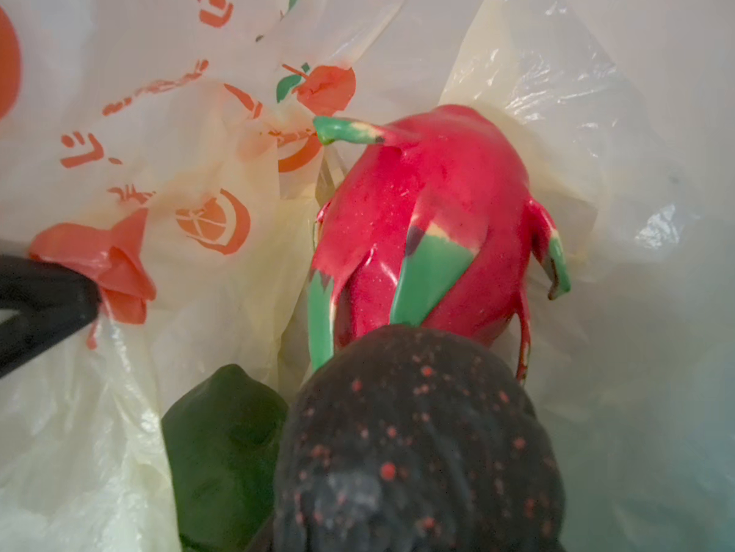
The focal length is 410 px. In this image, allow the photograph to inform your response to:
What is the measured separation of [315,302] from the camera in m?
0.14

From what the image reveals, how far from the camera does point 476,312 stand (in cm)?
13.6

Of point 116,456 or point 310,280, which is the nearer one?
point 116,456

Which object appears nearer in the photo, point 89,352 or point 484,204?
point 89,352

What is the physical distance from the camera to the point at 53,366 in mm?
108

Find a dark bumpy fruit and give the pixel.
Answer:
[416, 504]

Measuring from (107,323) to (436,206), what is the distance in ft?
0.31

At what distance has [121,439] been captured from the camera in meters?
0.12

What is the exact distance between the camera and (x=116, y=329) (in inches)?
4.38

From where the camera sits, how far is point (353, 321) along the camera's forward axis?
13.7cm

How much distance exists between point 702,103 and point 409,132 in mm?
159

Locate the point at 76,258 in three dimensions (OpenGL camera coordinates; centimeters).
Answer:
(-6.8, 0.3, -10.4)

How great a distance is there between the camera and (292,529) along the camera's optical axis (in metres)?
0.06

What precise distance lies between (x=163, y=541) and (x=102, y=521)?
1.7 cm

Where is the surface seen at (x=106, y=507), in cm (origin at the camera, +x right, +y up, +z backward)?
(-7.1, -6.0, -11.7)

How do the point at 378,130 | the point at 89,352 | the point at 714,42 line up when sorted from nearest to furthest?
1. the point at 89,352
2. the point at 378,130
3. the point at 714,42

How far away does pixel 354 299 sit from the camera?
13.5 centimetres

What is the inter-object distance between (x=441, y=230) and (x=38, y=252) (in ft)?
0.33
